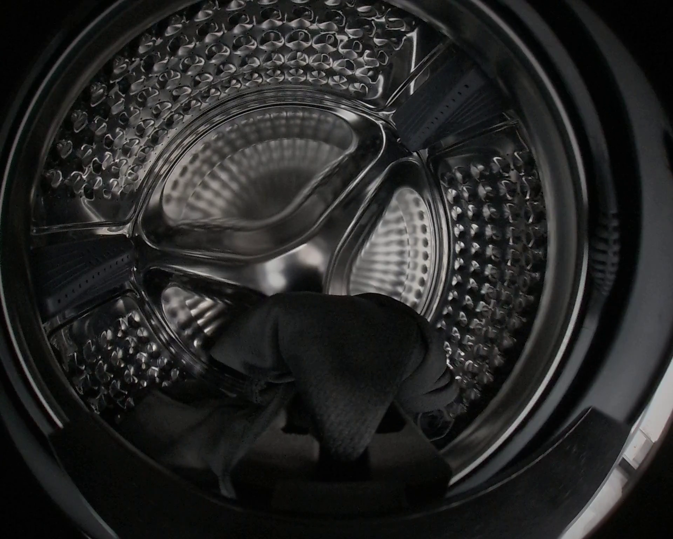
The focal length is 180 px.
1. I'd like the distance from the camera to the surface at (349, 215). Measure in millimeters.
215 mm
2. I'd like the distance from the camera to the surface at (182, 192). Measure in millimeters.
191 mm
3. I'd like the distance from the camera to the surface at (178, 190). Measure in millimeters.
188 mm
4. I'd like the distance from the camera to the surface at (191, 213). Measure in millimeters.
197 mm
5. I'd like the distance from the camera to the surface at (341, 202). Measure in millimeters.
213 mm
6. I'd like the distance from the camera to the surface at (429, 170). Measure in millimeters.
240 mm
